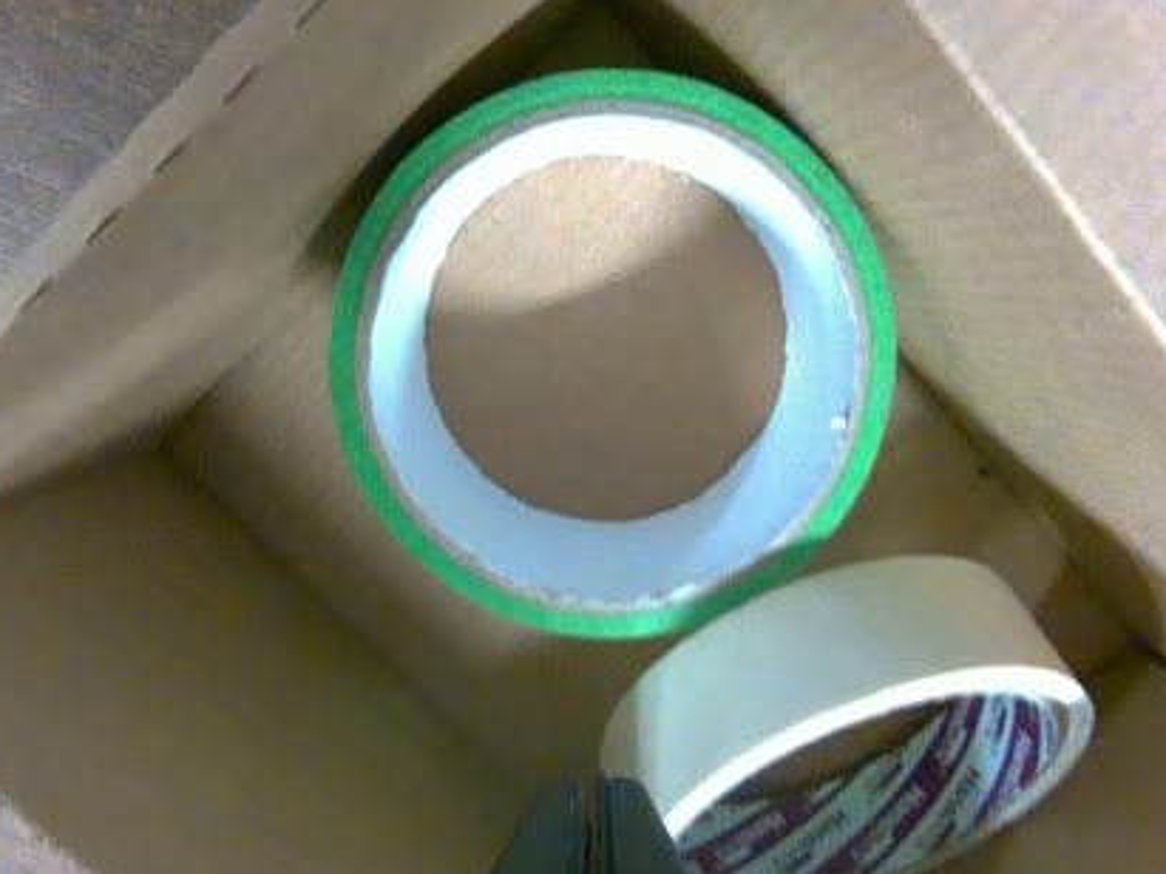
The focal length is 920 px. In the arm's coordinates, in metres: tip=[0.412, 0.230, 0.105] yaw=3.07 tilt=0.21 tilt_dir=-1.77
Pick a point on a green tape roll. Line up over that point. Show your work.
Green tape roll: pixel (588, 580)
Going straight down, the gripper lands at: (585, 574)
Gap right in the image ≈ 0.001 m
Gap up in the image ≈ -0.002 m
Image right, in the arm's axes = (cos(yaw), sin(yaw)) = (cos(3.07), sin(3.07)) = (-0.997, 0.072)
Image up, in the arm's axes = (-sin(yaw), cos(yaw)) = (-0.072, -0.997)
Move = gap right * image right + gap up * image up = 0.001 * (-0.997, 0.072) + (-0.002) * (-0.072, -0.997) = (-0.001, 0.002) m
New position = tip + move = (0.412, 0.230) + (-0.001, 0.002) = (0.411, 0.232) m
Length of the move = sqrt((-0.001)^2 + 0.002^2) = 0.002 m
Lined up already (within 0.02 m)? 0.002 < 0.02, so yes
